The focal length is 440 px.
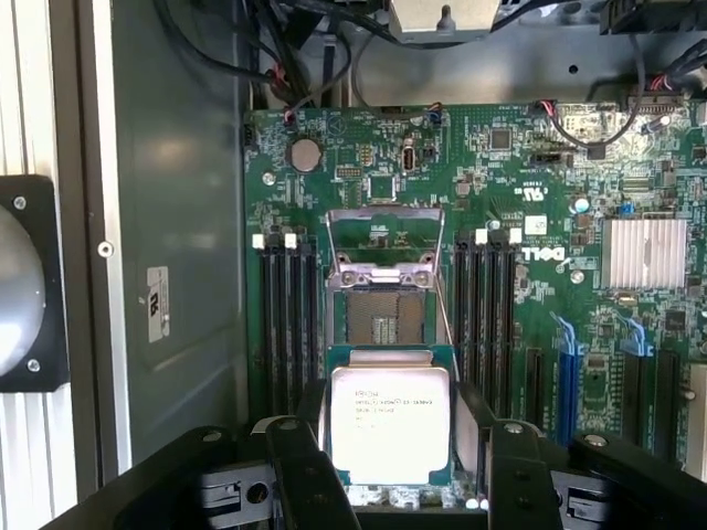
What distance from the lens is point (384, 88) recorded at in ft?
0.928

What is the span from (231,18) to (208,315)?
0.179 m

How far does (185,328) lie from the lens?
0.670 feet

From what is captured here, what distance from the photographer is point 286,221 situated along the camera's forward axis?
0.922 feet

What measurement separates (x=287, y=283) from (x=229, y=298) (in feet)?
0.127

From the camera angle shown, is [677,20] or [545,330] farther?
[545,330]

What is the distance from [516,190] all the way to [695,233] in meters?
0.111

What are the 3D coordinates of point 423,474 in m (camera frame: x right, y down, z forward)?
(0.022, 0.065, 0.137)

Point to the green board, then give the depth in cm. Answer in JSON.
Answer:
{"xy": [519, 332], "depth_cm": 27.6}

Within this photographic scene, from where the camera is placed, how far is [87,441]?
13.8 centimetres

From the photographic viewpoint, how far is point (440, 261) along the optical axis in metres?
0.276

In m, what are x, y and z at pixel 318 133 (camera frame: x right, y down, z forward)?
(-0.022, -0.087, 0.275)

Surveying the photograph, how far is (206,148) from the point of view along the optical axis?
8.87 inches

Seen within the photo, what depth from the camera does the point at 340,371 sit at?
0.464 feet

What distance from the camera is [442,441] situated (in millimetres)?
138

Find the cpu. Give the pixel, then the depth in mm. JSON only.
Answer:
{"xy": [389, 424], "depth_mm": 138}

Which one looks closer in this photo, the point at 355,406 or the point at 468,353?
the point at 355,406

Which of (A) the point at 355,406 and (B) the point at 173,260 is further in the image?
(B) the point at 173,260

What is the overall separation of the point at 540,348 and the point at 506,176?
111 millimetres
